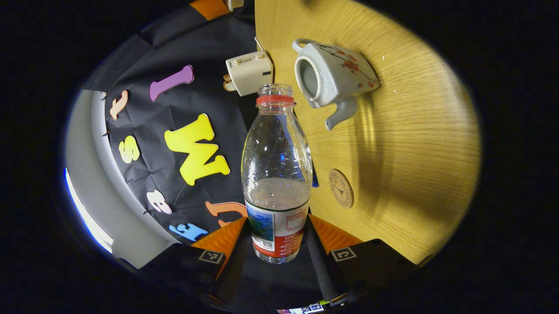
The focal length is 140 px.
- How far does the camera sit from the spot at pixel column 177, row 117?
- Estimated at 57.9cm.
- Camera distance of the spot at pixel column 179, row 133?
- Roughly 59.0cm from the viewpoint.
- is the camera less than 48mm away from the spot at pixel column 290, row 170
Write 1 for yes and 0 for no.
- 0
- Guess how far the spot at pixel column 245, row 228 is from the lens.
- It's about 11.5cm away.
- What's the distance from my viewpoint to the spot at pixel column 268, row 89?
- Roughly 9.4cm from the viewpoint.
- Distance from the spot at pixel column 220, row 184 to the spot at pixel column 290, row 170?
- It comes to 66.5cm.
